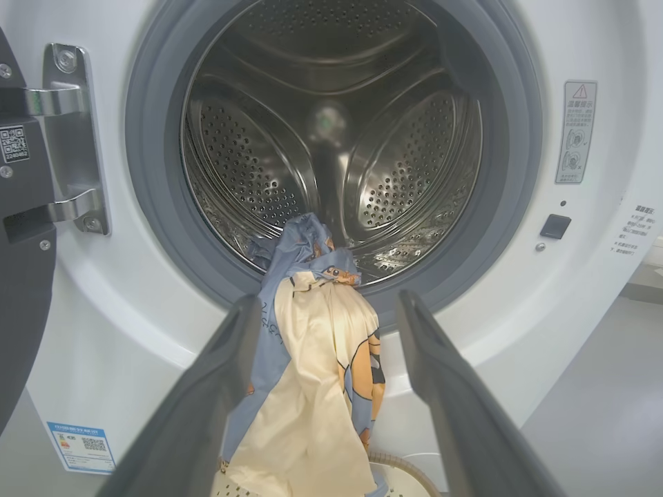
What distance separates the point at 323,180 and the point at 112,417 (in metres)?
0.48

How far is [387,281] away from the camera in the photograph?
406 millimetres

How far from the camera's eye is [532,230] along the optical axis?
1.012 ft

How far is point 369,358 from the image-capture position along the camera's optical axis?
0.34m

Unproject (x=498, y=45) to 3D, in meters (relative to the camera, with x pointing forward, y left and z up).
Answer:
(0.238, -0.117, 0.143)

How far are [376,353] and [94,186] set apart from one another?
0.966 feet

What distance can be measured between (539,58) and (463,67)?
5.5cm

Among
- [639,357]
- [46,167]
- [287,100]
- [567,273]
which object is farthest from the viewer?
[639,357]

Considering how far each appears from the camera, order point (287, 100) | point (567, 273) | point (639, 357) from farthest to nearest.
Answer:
1. point (639, 357)
2. point (287, 100)
3. point (567, 273)

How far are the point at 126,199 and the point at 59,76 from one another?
0.09 meters

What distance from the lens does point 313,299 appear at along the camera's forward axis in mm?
345

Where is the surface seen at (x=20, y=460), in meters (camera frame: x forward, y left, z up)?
(0.432, 0.430, -0.291)

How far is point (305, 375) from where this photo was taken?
30.4 cm

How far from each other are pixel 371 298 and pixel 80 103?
0.31 m

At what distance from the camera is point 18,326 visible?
0.22m

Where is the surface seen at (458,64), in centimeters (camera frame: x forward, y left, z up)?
(27.7, -10.4, 15.0)

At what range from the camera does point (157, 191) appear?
0.28m

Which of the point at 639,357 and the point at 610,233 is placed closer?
the point at 610,233

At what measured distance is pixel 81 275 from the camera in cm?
29.5

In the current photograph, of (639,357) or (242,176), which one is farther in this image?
(639,357)

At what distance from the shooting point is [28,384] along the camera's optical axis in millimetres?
345

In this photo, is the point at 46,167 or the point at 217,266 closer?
the point at 46,167

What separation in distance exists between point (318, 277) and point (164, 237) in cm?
16.4
